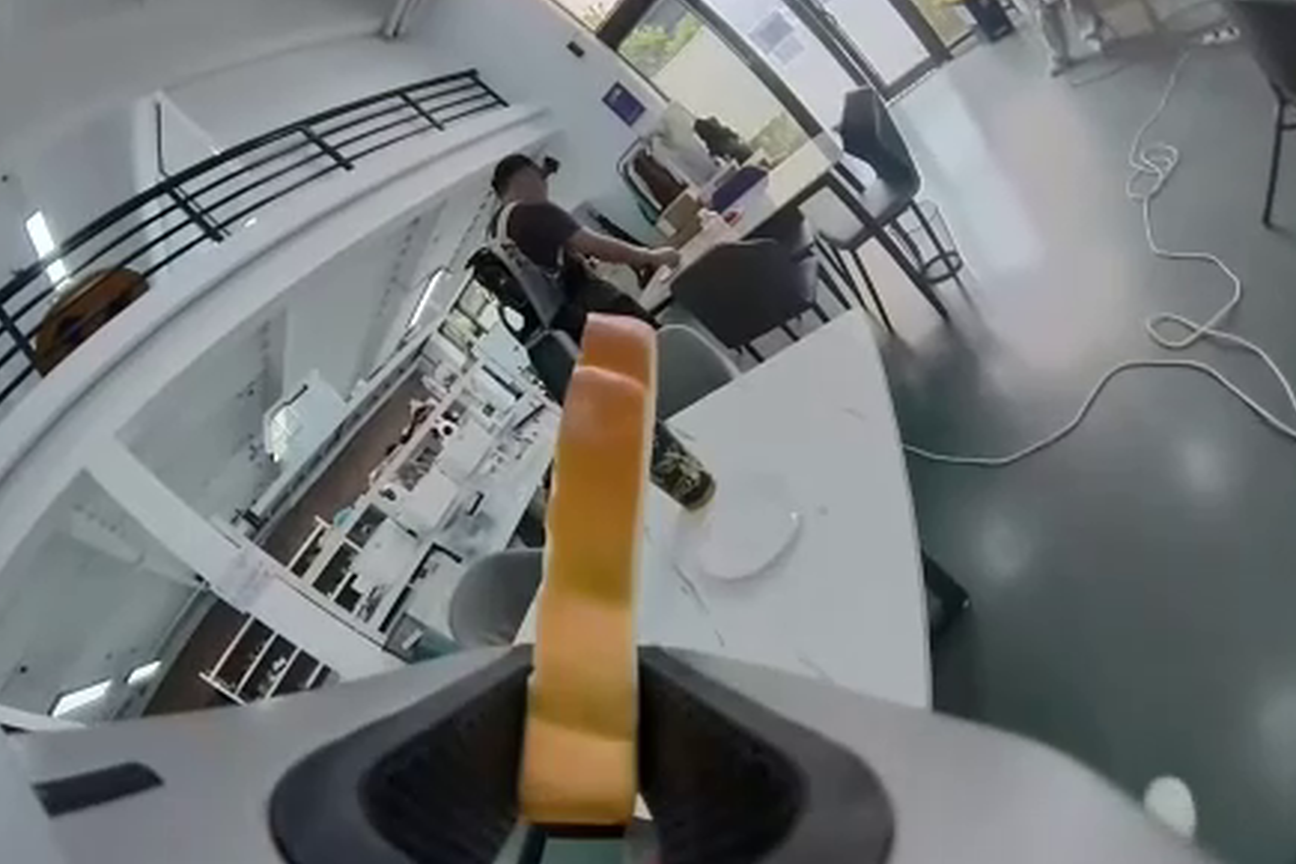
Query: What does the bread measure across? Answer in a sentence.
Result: Side to side, the width of the bread is about 0.9 inches.
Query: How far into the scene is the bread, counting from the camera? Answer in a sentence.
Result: The distance from the camera to the bread comes out to 4.0 inches.
